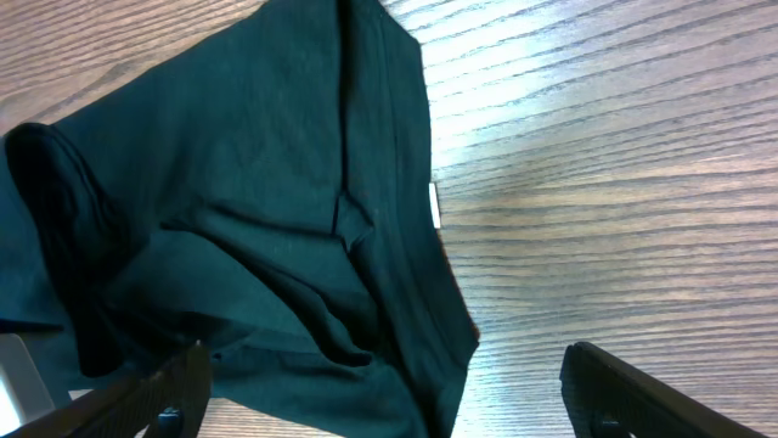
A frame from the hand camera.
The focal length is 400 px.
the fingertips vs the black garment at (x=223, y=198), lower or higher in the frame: Lower.
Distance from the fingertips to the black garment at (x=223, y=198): 19 centimeters.
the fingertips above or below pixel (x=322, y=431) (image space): Above.
